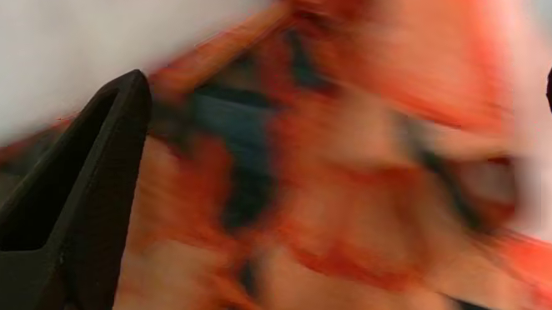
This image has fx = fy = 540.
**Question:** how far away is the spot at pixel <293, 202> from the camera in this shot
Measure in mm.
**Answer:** 167 mm

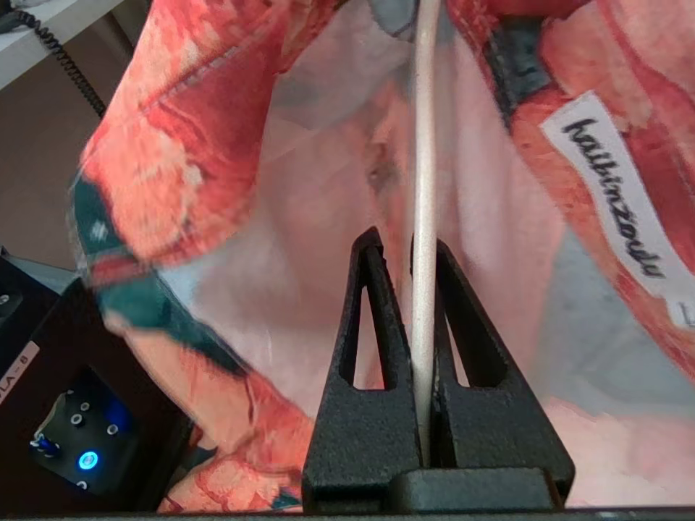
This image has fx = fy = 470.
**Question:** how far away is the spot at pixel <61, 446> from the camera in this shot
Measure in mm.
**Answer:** 394 mm

